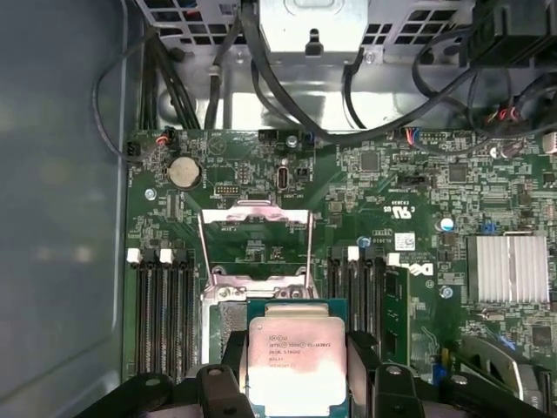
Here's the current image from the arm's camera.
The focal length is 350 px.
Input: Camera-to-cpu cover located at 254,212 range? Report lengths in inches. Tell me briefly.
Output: Looks like 9.0 inches.
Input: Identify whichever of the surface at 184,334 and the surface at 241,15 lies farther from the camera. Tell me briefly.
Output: The surface at 184,334, by depth.
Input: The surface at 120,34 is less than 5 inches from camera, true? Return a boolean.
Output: false
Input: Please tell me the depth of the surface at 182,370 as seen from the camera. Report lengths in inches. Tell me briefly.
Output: Roughly 8.7 inches.
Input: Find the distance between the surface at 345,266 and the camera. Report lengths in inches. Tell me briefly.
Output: 8.7 inches, roughly.
